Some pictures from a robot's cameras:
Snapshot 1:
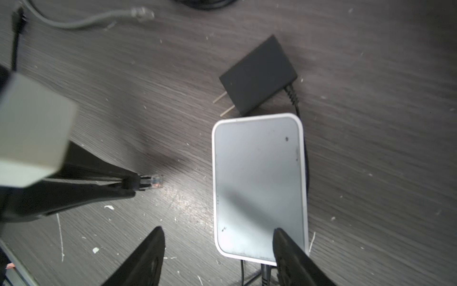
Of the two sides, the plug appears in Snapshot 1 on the left.
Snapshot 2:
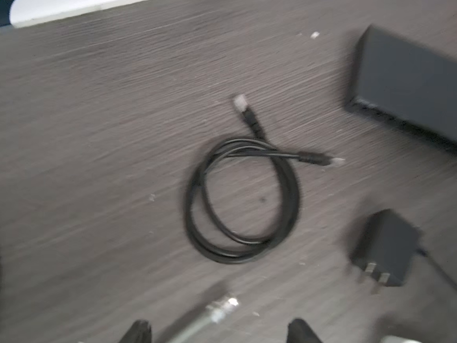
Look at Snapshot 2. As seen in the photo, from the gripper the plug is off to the right.
